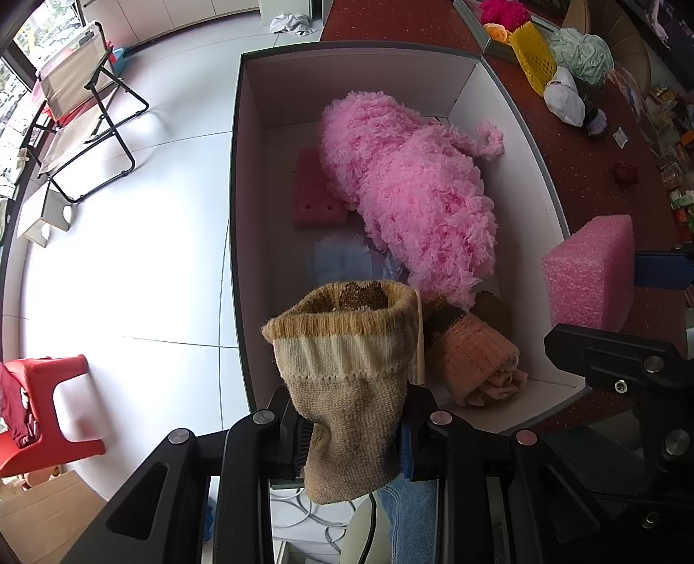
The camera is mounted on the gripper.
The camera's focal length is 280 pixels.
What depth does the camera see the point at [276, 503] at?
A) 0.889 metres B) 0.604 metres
B)
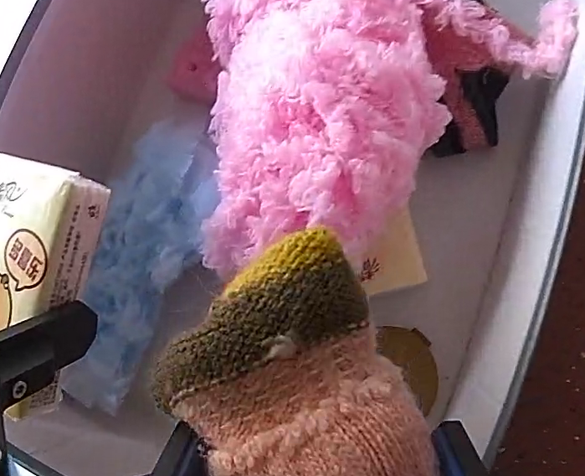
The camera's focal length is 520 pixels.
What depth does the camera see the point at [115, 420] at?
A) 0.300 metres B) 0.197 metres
B)
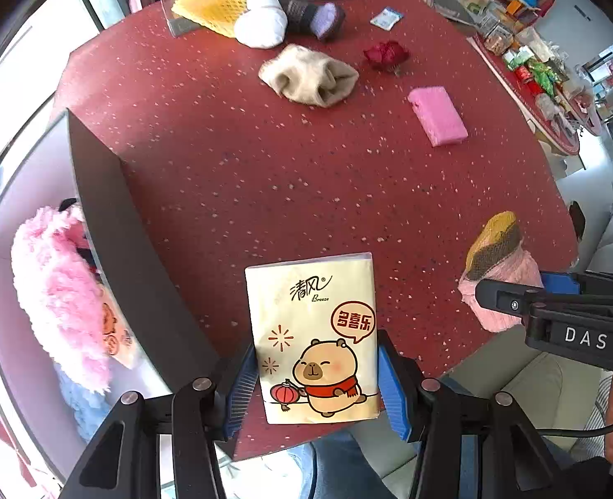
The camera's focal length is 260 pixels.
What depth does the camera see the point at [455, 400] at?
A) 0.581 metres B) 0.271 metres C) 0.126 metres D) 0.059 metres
D)
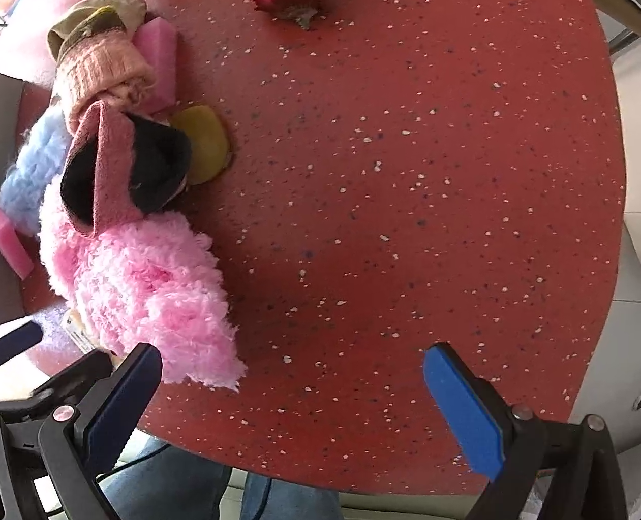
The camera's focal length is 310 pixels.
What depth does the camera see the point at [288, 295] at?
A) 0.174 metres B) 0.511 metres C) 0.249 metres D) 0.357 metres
A)
